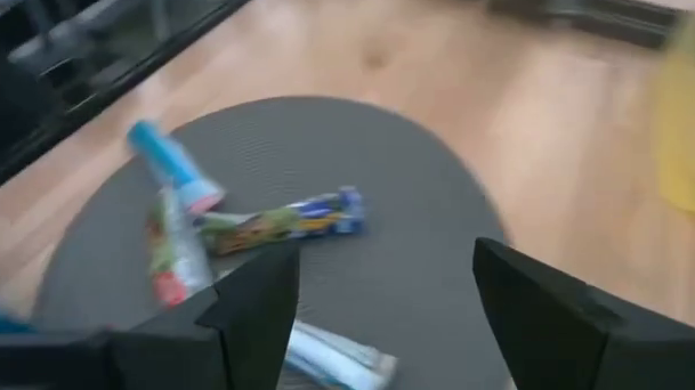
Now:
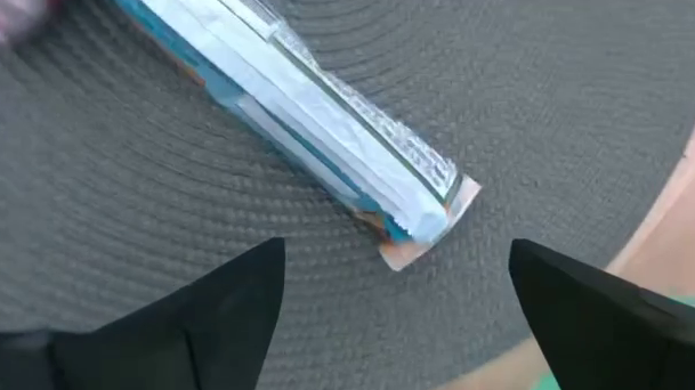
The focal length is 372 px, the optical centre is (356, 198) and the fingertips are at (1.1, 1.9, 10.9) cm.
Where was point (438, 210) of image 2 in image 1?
[370, 374]
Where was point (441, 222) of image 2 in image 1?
[375, 381]
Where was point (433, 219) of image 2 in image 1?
[368, 380]
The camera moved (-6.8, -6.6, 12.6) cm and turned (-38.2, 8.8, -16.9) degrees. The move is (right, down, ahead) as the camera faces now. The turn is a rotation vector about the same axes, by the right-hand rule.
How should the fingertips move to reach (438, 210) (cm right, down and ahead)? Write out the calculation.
In image 1: (370, 374)
Lens distortion: small
Corrected for the turn = (370, 374) rotated by (38.2, -8.8, 16.9) degrees = (300, 104)
Disparity in x = 300 - 438 = -138 px
Pixels from centre = 300 - 356 = -56 px
Depth = (focal length * move right - pixels from centre * move ahead) / disparity = (372 * (-6.8) - (-56) * 12.6) / (-138) = (-2529.6 - (-705.6)) / (-138) = -1824 / (-138) = 13.2 cm
Right of the camera = (x - centre x) * depth / focal length = (438 - 356) * 13.2 / 372 = 2.9 cm
Down from the camera = (y - centre y) * depth / focal length = (210 - 198) * 13.2 / 372 = 0.4 cm
From the fingertips = (right, down, depth) - fingertips = (2.9, 0.4, 13.2) - (1.1, 1.9, 10.9) = (1.8, -1.5, 2.3) cm
Is that point where the fingertips would close? no
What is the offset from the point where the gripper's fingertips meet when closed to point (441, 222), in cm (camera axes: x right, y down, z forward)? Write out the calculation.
In image 1: (375, 381)
Lens distortion: small
Corrected for the turn = (375, 381) rotated by (38.2, -8.8, 16.9) degrees = (303, 112)
Disparity in x = 303 - 441 = -138 px
Pixels from centre = 303 - 356 = -53 px
Depth = (focal length * move right - pixels from centre * move ahead) / disparity = (372 * (-6.8) - (-53) * 12.6) / (-138) = (-2529.6 - (-667.8)) / (-138) = -1861.8 / (-138) = 13.5 cm
Right of the camera = (x - centre x) * depth / focal length = (441 - 356) * 13.5 / 372 = 3.1 cm
Down from the camera = (y - centre y) * depth / focal length = (222 - 198) * 13.5 / 372 = 0.9 cm
From the fingertips = (right, down, depth) - fingertips = (3.1, 0.9, 13.5) - (1.1, 1.9, 10.9) = (2.0, -1.0, 2.6) cm
Is that point where the fingertips would close? no
